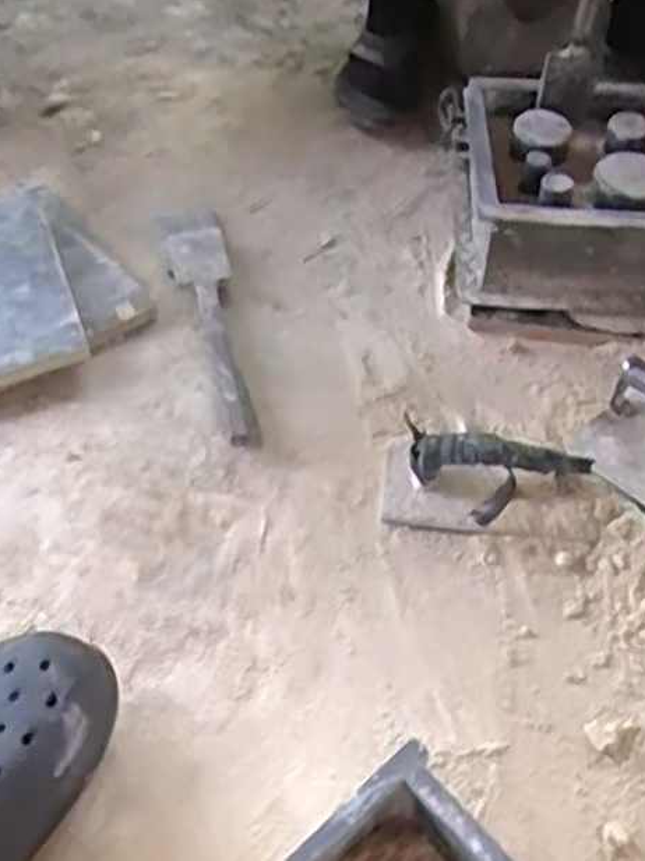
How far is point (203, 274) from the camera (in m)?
0.939
